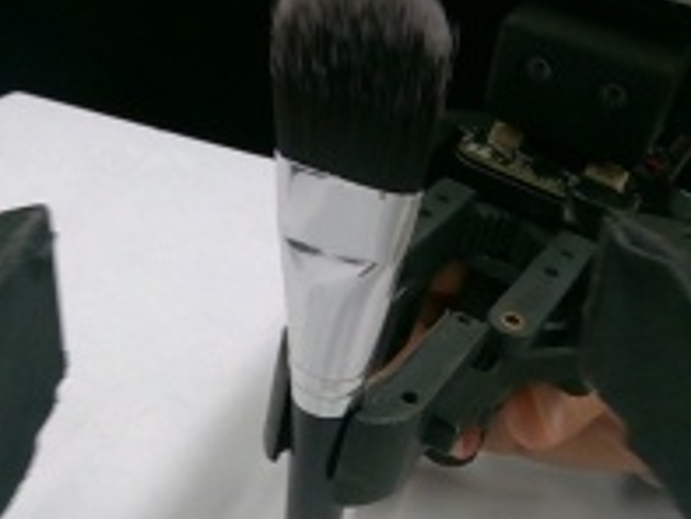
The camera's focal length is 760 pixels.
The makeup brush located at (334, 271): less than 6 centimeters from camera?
No.

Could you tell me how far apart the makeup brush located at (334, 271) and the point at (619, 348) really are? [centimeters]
3.8 centimeters.

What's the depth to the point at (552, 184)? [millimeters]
199 millimeters.

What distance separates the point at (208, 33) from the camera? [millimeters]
1015 millimeters.

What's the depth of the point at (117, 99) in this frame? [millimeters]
1134 millimeters.

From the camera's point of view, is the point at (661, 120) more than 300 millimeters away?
No.

